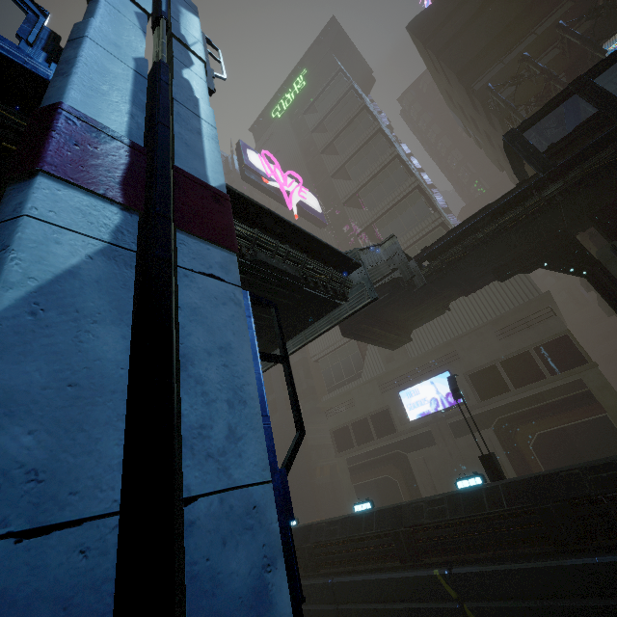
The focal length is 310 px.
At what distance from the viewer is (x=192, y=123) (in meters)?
4.76

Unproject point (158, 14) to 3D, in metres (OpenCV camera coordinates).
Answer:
(-2.87, -5.62, 5.91)

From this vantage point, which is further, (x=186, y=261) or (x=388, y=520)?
(x=388, y=520)

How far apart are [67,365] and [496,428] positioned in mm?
28922

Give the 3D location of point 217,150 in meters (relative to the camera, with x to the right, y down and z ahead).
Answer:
(-1.44, -2.49, 4.88)

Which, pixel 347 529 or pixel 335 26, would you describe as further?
pixel 335 26

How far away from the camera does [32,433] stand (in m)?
1.67

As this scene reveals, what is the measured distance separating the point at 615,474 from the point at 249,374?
13198 mm

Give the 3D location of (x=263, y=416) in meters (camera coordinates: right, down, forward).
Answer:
(-0.47, 1.13, 3.21)

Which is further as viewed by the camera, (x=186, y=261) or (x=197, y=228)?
(x=197, y=228)

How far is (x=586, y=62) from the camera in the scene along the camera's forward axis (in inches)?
905

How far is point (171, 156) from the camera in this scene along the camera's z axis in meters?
3.81

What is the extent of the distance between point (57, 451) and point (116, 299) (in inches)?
44.0

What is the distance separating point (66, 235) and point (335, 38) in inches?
2701

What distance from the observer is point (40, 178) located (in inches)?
97.7

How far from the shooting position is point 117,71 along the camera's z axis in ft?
13.3

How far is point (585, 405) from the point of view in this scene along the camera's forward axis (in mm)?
20984

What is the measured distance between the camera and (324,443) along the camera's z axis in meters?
42.8

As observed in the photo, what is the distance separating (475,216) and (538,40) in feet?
77.4

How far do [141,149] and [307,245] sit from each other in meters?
4.98

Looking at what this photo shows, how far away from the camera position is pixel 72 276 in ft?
7.41

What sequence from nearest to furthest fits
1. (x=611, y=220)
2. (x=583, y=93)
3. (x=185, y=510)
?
(x=185, y=510) < (x=583, y=93) < (x=611, y=220)

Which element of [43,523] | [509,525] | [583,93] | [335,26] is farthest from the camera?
[335,26]
